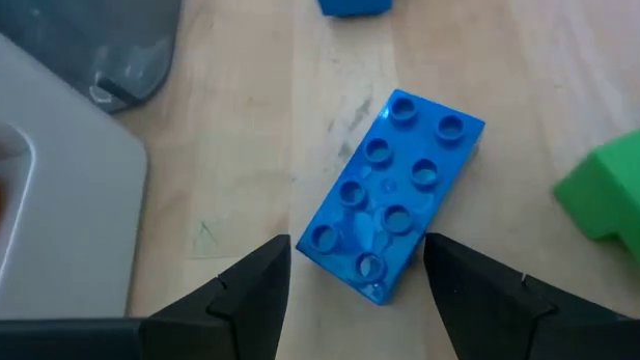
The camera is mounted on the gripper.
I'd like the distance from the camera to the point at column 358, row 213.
About 10.3 cm
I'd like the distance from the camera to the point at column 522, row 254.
About 10.2 cm
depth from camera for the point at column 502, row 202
About 10.9 cm
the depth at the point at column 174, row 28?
About 18.7 cm
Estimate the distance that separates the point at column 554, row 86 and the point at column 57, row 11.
About 18.1 cm
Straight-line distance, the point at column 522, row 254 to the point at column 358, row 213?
About 5.2 cm
